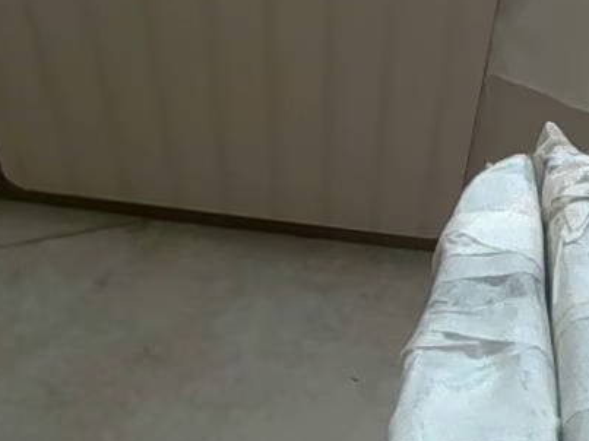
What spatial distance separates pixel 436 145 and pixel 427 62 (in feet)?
0.303

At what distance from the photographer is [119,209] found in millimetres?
984

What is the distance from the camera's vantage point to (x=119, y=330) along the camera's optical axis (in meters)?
0.894

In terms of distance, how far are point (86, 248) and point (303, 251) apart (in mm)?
206

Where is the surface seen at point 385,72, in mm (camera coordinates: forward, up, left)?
(747, 117, -73)

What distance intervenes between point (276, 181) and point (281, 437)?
0.756 feet

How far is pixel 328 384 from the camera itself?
0.849 meters

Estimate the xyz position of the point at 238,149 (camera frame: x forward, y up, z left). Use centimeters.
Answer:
(85.6, 6.3, 4.5)

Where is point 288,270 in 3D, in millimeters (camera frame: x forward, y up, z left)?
(931, -49, 2)

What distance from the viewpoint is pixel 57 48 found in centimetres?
79.5

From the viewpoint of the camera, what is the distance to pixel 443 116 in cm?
77.1

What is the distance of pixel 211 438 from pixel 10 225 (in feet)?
1.028

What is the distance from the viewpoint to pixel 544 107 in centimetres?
76.1

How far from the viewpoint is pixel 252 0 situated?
72.0 centimetres

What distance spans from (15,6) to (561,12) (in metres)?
0.415

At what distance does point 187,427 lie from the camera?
32.50 inches

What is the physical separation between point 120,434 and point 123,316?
0.399 feet

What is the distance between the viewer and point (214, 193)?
92.0 centimetres
